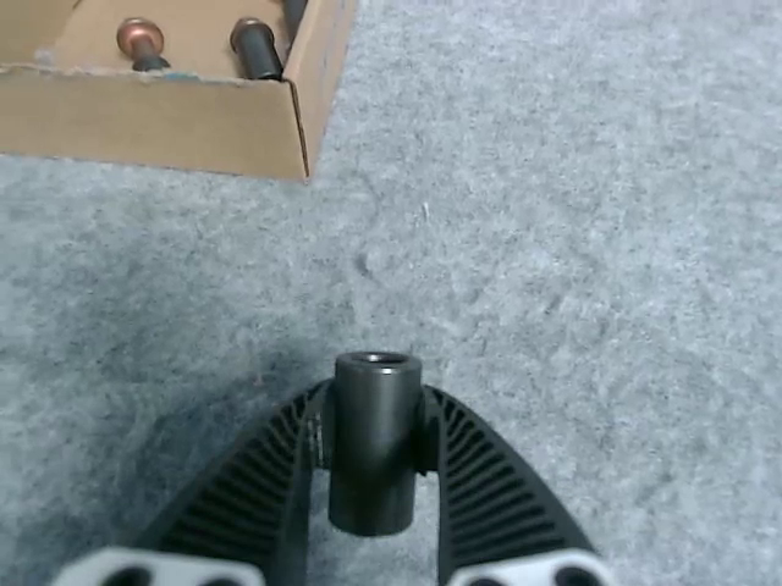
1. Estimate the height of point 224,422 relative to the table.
It's 0.0 in up.
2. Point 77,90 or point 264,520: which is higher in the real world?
It's point 264,520.
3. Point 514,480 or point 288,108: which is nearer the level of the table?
Point 288,108 is lower.
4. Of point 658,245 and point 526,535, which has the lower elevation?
It's point 658,245.
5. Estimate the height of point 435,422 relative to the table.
Its height is 2.4 in.
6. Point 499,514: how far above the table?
It's 3.2 in up.
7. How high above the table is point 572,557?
It's 3.5 in up.
